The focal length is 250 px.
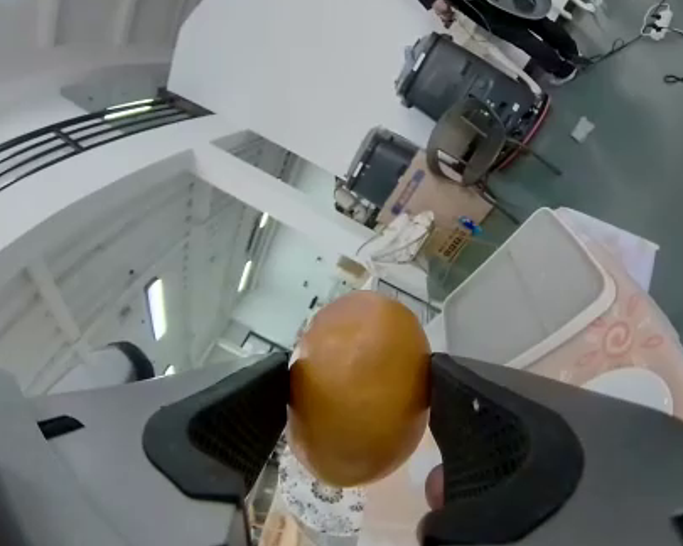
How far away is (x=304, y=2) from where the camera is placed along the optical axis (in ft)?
4.951

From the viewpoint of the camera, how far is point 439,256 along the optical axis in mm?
1853

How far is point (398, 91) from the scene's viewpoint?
146.7 cm

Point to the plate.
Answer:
(633, 388)

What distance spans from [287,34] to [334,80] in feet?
2.143

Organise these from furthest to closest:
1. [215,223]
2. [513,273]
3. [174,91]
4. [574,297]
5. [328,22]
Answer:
[215,223] → [174,91] → [328,22] → [513,273] → [574,297]

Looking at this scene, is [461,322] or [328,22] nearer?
[461,322]

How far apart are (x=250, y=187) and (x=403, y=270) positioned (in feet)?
4.561

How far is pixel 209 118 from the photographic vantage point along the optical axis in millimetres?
2177

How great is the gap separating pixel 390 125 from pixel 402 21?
0.964 metres

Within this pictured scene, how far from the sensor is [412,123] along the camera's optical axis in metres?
2.035

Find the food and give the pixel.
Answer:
[356,385]

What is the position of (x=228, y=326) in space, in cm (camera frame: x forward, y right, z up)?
(574.9, -263.2, -128.5)

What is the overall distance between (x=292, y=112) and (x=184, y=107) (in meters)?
1.447

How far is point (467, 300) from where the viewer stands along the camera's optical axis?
49.0cm

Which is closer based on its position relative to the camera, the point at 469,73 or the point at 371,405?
the point at 371,405

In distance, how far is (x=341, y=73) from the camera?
1876 mm

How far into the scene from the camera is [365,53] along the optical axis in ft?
5.671

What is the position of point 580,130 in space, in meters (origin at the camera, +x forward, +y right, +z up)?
(0.926, 1.330, 0.739)
